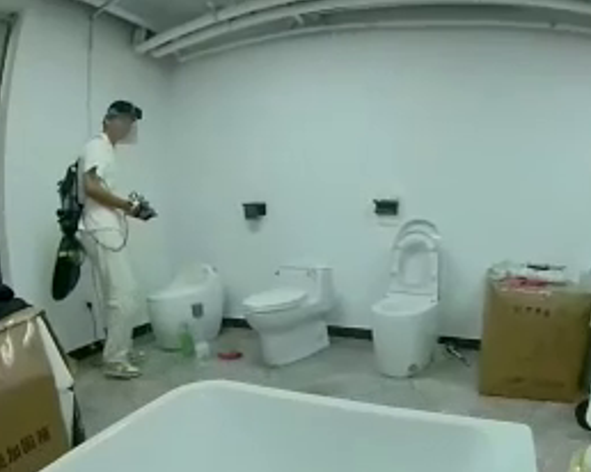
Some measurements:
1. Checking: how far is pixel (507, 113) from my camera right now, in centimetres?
Approximately 223.6 cm.
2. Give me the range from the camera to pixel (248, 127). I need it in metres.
I'd estimate 3.260 m.
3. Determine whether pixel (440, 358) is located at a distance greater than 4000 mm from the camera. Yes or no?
no
